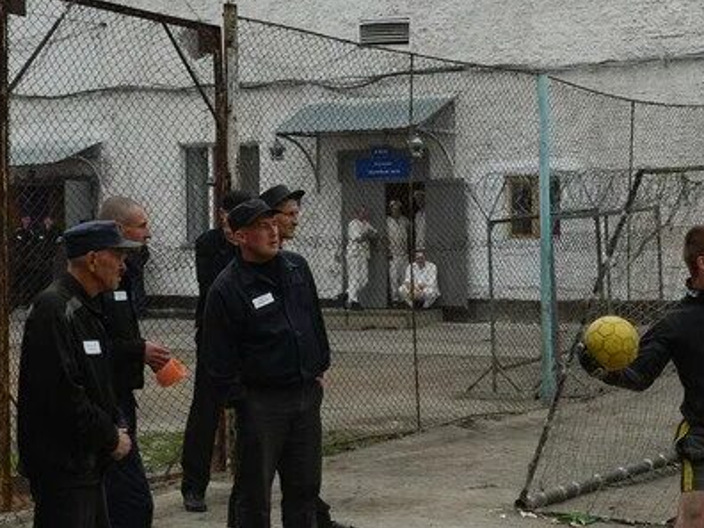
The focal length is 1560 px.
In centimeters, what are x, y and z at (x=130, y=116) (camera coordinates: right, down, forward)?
(-372, -249, 2683)

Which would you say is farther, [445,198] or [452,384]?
[445,198]

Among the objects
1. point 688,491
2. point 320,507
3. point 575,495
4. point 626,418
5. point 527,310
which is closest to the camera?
point 688,491

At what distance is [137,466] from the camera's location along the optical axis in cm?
604

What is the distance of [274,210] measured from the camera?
7.21 m

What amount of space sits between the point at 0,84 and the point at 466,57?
1644cm

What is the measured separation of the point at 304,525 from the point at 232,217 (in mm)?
1429

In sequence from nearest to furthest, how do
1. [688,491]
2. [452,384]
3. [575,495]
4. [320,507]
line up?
[688,491] < [320,507] < [575,495] < [452,384]

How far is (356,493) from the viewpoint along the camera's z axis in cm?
953

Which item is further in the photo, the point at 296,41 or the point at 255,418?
the point at 296,41

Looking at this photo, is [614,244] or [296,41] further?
[296,41]

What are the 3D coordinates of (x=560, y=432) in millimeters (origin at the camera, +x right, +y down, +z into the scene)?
(1596, 1292, 11868)

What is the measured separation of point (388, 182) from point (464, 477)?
14.1 m

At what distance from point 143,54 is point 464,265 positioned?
23.9 ft

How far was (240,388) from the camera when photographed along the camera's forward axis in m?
7.20

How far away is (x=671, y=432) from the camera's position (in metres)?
11.6

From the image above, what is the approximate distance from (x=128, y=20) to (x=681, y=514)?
74.2ft

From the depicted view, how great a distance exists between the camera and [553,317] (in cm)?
1369

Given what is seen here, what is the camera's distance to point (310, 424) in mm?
7235

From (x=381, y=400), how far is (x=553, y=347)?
5.79 feet

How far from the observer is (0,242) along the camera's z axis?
8481 millimetres

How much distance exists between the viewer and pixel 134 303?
7.58 meters

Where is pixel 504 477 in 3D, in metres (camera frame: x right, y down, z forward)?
(0.98, 1.38, 10.04)
